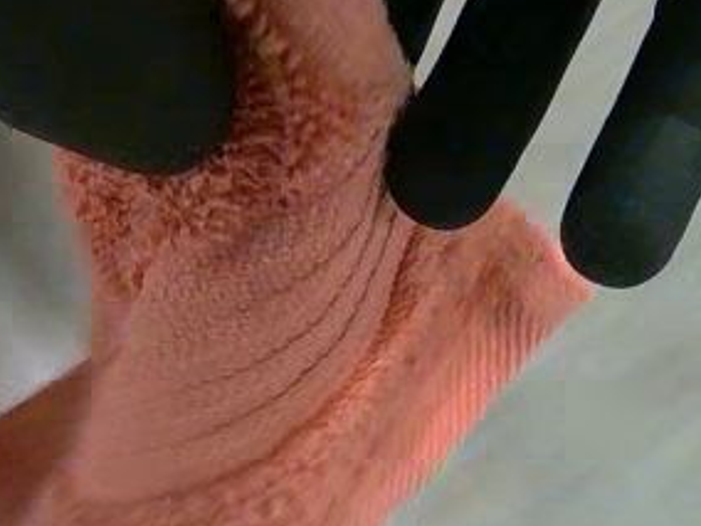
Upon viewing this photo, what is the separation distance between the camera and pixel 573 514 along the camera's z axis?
1.642 feet

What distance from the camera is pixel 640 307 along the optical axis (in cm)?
48.6

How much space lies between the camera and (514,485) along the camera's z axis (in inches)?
19.87

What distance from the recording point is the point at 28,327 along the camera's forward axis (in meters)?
0.50

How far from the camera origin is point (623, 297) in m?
0.49

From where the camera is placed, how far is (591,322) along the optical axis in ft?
1.60
